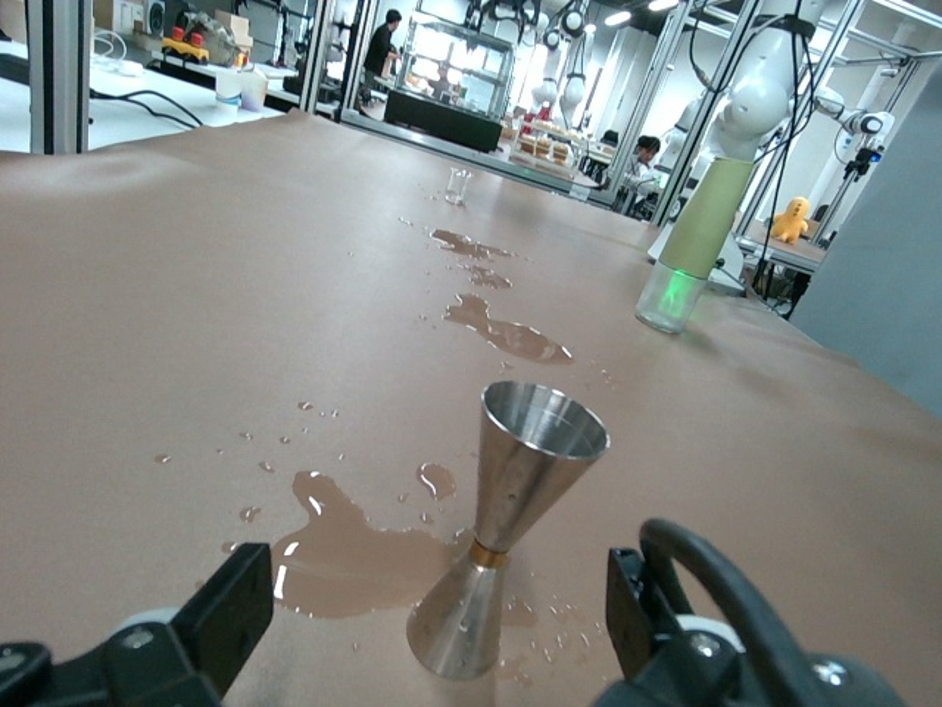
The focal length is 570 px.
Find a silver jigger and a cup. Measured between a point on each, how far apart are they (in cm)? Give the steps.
Silver jigger: pixel (532, 479), depth ≈ 18.9 cm
Cup: pixel (452, 198), depth ≈ 118.5 cm
Difference in the image plane ≈ 38.1 cm
Depth difference = 118.5 − 18.9 = 99.6 cm
Total distance = √(difference in the image plane² + depth difference²) = √(38.1² + 99.6²) = 106.6 cm
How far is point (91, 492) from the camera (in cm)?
25.6
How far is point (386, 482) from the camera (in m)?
0.325
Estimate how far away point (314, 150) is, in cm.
121.2
